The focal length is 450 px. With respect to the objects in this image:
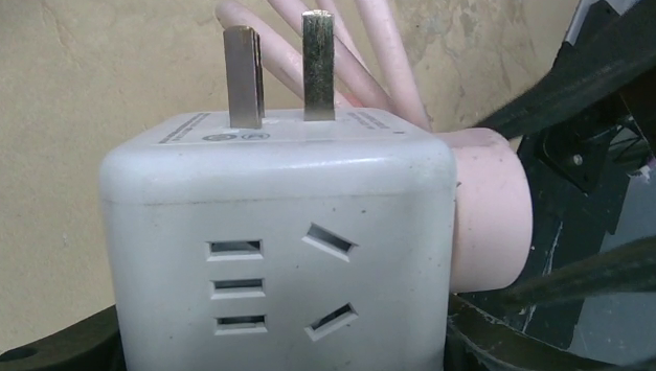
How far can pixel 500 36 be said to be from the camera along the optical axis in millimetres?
398

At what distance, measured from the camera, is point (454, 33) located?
0.375m

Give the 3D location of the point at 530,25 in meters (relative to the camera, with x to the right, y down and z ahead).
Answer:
(0.189, -0.149, 0.418)

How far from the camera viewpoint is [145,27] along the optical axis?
270mm

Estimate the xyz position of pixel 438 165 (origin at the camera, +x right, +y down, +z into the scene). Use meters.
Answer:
(0.017, -0.003, 0.068)

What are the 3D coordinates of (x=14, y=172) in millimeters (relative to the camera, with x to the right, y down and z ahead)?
(-163, -7, 229)

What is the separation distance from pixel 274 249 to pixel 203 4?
0.264m

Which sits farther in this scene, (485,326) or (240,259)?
(485,326)

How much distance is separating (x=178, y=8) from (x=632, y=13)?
24.7 centimetres

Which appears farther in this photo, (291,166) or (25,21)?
(25,21)

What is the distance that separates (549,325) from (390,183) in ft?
1.153

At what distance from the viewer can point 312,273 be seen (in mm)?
68

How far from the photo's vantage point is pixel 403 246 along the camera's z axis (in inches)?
2.72

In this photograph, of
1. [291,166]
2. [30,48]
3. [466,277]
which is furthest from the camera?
[30,48]

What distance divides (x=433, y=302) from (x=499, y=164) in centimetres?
3.2

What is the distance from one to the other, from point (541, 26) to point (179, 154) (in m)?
0.446

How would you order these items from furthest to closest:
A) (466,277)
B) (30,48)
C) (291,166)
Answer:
(30,48) > (466,277) > (291,166)

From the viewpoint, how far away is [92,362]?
7.2 cm

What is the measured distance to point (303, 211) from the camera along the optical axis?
6.6 centimetres

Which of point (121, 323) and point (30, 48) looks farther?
point (30, 48)

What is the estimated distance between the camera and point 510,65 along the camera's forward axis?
0.398 m

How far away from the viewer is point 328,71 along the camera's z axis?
3.43 inches

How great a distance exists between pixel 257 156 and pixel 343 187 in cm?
1.3
